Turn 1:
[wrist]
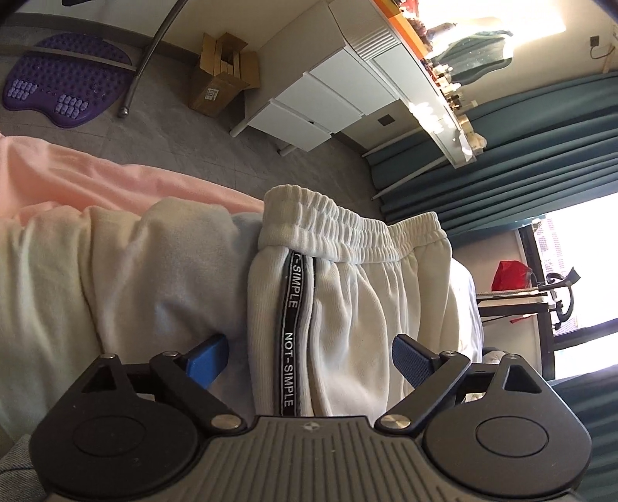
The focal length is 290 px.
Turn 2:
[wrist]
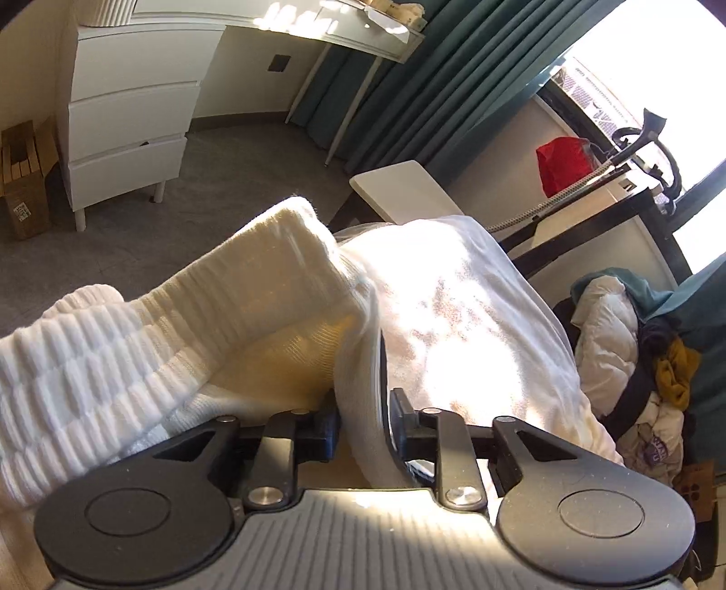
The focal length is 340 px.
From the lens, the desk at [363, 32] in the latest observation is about 808 millimetres away.
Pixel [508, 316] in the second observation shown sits 336 millimetres from the camera.
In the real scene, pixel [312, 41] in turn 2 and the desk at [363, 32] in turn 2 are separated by 489 millimetres, point to point.
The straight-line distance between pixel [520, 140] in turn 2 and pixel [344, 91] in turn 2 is 798 millimetres.
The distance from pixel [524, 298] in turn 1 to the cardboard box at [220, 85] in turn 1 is 1612 millimetres.
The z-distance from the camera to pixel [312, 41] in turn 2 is 1120 millimetres.
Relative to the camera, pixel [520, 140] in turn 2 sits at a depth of 1114 millimetres.
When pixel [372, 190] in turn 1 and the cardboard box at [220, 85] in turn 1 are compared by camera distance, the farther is pixel [372, 190] in turn 1.
